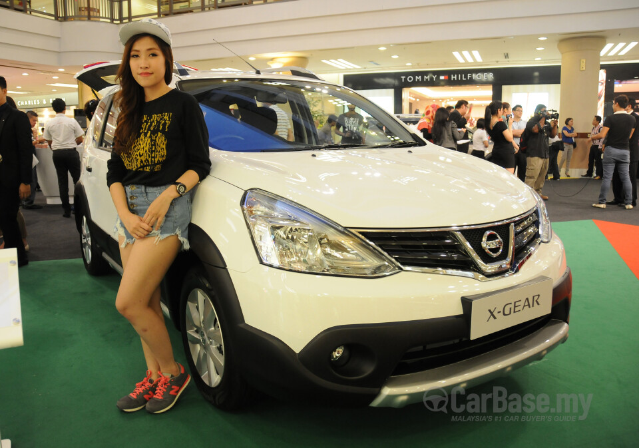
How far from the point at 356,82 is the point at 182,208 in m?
17.2

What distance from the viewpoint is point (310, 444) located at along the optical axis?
1.77m

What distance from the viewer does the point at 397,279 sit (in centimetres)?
148

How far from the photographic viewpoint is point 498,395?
6.82ft

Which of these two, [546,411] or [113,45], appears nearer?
[546,411]

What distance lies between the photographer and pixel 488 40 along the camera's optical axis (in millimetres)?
11781

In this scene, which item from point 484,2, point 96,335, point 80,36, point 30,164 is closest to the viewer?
point 96,335

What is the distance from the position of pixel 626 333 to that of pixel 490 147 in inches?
378

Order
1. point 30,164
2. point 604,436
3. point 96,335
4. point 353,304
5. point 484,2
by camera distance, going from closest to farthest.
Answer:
point 353,304
point 604,436
point 96,335
point 30,164
point 484,2

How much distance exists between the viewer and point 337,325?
1434 millimetres

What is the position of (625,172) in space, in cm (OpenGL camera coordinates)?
(424, 71, -692)

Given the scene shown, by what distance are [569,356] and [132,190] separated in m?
2.13

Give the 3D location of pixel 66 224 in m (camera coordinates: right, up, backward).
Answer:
(-3.22, -0.01, -6.36)

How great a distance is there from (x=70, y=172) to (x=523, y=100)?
1440cm

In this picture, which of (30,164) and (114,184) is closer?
(114,184)

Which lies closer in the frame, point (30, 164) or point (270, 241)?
point (270, 241)

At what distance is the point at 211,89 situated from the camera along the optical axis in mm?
2365

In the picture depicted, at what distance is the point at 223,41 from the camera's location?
13578 mm

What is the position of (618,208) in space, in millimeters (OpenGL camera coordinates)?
(4232, 217, -7055)

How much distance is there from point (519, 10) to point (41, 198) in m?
10.5

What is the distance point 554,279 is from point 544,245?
5.9 inches

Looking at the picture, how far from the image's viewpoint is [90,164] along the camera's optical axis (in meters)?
3.05

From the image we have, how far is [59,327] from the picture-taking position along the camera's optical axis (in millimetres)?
2869
